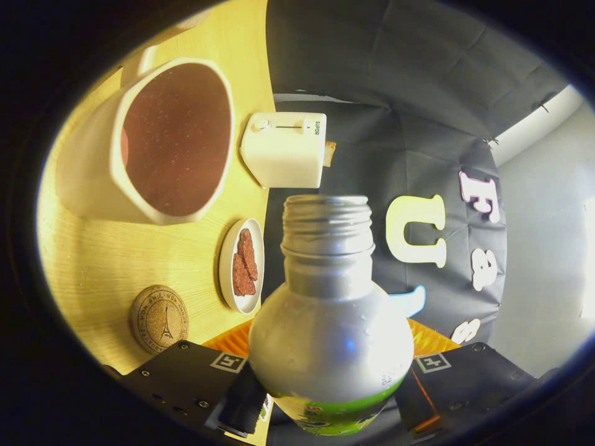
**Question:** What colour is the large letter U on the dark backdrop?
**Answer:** Pale yellow

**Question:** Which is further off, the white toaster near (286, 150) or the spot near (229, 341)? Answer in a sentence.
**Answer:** The white toaster is further.

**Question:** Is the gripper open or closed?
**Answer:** The gripper is partly open, with a bottle between its fingers.

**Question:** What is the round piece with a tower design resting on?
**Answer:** The light wooden table

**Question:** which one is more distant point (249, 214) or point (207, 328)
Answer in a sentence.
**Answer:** Point (249, 214) is further.

